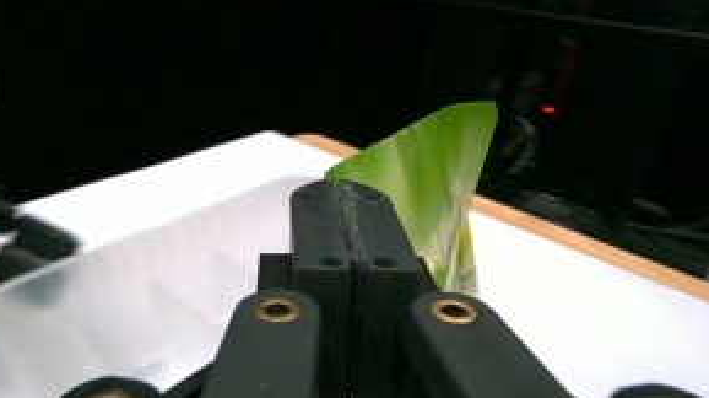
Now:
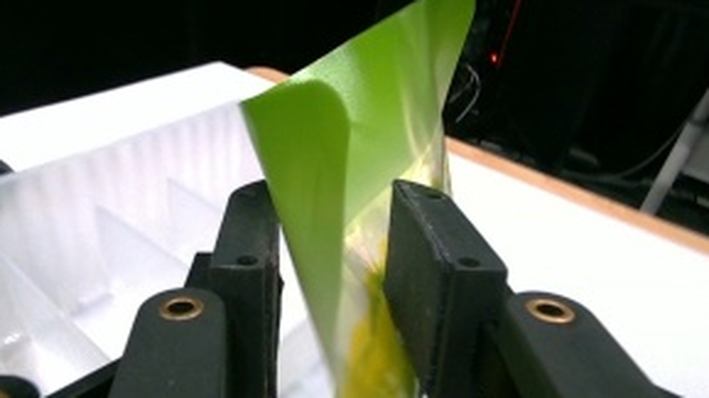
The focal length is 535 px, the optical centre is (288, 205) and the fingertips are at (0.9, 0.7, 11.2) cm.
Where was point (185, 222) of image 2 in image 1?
[229, 292]
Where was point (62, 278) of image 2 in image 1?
[121, 347]
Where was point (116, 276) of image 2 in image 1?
[168, 344]
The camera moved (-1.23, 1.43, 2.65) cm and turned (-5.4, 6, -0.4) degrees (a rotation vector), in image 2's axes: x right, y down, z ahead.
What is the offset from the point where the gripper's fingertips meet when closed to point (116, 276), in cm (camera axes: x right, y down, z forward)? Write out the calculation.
Match in image 1: (168, 344)
Lens distortion: small
With the camera's turn undone = (168, 344) rotated by (5.4, -6, 0.4) degrees = (110, 293)
Disparity in y = 293 - 276 = 17 px
Pixels from centre = 293 - 205 = 88 px
Depth = (focal length * move down - pixels from centre * move ahead) / disparity = (535 * 1.43 - 88 * 2.65) / 17 = (765.05 - 233.2) / 17 = 531.85 / 17 = 31.3 cm
Right of the camera = (x - centre x) * depth / focal length = (116 - 288) * 31.3 / 535 = -10.1 cm
Down from the camera = (y - centre y) * depth / focal length = (276 - 205) * 31.3 / 535 = 4.2 cm
Offset = (right, down, depth) - fingertips = (-10.1, 4.2, 31.3) - (0.9, 0.7, 11.2) = (-11.0, 3.5, 20.1) cm
Between the fingers? no
